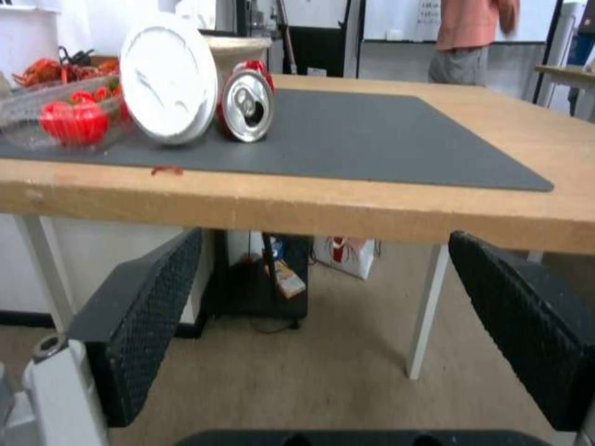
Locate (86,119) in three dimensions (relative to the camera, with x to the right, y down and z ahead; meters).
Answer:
(-0.184, -0.069, 0.256)

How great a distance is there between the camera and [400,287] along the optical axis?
142.8 centimetres

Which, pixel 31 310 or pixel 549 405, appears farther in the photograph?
pixel 31 310

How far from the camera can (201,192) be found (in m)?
0.212

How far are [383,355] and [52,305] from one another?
3.744 feet

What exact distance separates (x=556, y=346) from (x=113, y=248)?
1.158 m

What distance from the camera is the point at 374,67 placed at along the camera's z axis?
2.707m

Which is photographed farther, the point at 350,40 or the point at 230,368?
the point at 350,40

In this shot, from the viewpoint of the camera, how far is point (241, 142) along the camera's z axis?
0.991ft

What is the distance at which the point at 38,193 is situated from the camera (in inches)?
8.59

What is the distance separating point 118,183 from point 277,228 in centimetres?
12.3

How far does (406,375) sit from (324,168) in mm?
974

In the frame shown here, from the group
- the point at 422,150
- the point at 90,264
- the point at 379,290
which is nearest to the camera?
the point at 422,150

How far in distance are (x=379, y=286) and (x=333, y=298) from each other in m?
0.243

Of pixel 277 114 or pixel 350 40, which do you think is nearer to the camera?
pixel 277 114

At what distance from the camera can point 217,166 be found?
0.248 metres

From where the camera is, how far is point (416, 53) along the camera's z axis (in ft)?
8.693

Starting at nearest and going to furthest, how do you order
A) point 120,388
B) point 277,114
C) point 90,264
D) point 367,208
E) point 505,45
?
point 120,388, point 367,208, point 277,114, point 90,264, point 505,45

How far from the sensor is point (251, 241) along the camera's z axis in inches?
49.08

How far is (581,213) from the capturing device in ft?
0.655

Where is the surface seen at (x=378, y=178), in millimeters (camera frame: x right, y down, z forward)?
(63, -29, 240)

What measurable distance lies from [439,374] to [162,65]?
1.117 m

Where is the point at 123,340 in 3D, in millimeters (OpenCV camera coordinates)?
(-40, 20, 68)
